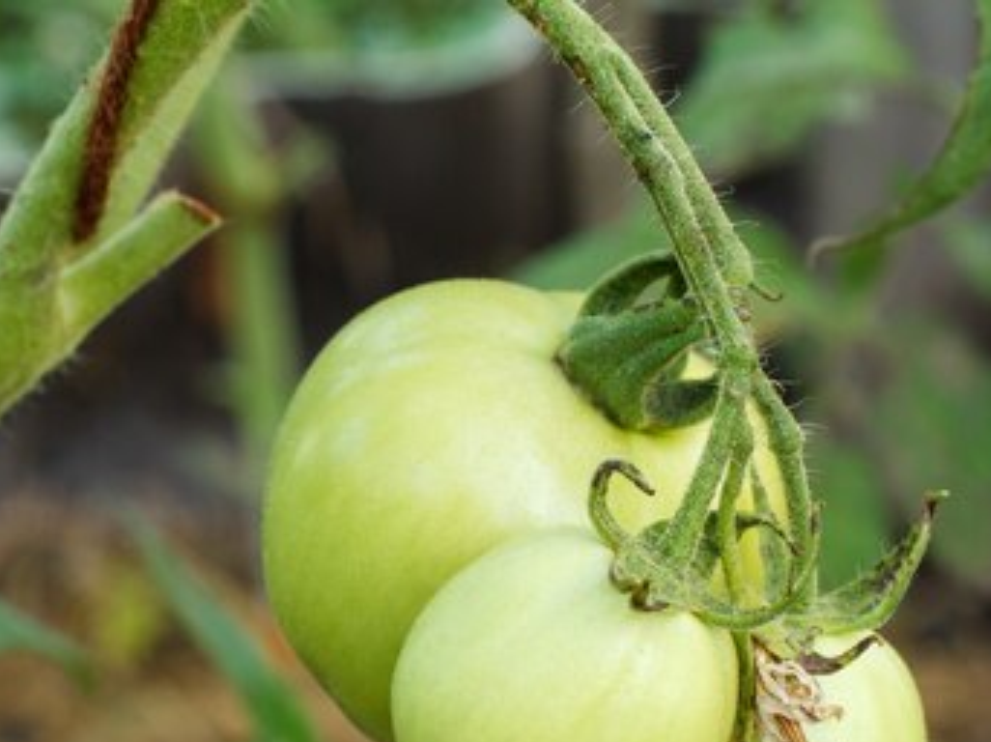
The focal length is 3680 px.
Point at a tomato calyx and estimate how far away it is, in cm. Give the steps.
Position in the image: (688, 552)
Edges: (589, 502), (792, 604)
Apparent size = √((792 − 589)² + (604 − 502)²) = 227 px
Real size ≈ 2.6 cm
Depth = focal length × real size / apparent size = 3680 × 2.6 / 227 = 42.1 cm
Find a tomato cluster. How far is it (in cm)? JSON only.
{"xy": [537, 613], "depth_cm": 41.8}
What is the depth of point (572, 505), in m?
0.442
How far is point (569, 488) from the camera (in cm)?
44.3
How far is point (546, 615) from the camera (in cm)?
41.7
